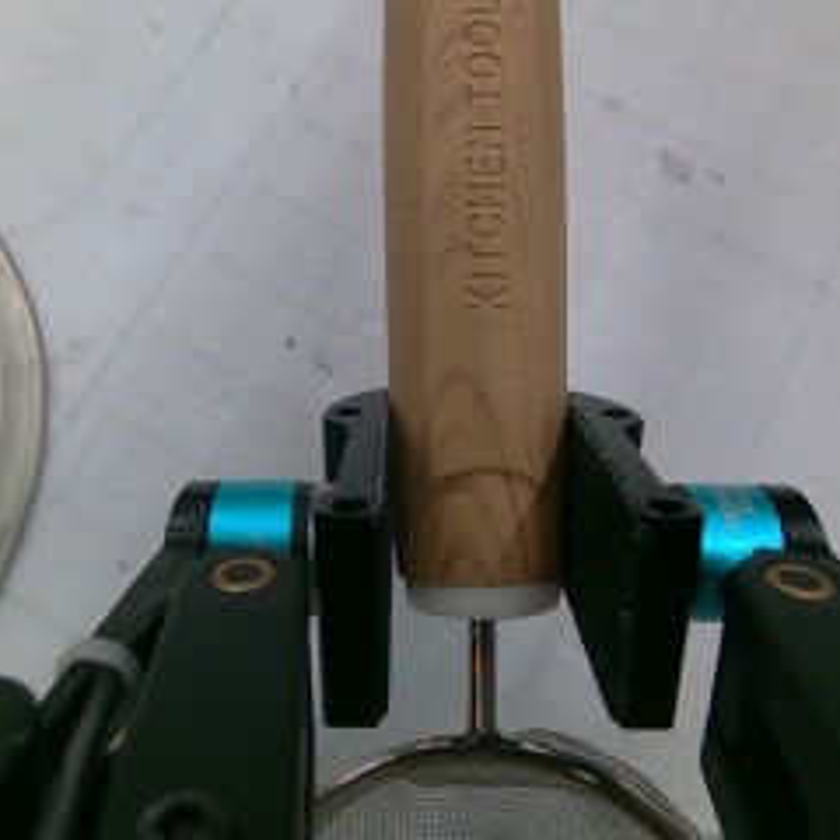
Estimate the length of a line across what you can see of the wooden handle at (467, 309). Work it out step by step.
Physical size ≈ 2.2 cm
Edge pixels: (390, 309), (565, 309)
Size in pixels = 565 − 390 = 175 px
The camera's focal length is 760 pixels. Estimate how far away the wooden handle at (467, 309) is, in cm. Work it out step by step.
Depth = focal length × physical size ÷ size in pixels = 760 × 2.2 ÷ 175 = 9.6 cm
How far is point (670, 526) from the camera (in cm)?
7.4
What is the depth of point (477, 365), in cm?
9.1
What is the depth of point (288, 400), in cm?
15.6
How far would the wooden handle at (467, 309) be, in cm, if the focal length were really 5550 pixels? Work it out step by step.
Depth = focal length × physical size ÷ size in pixels = 5550 × 2.2 ÷ 175 = 69.8 cm
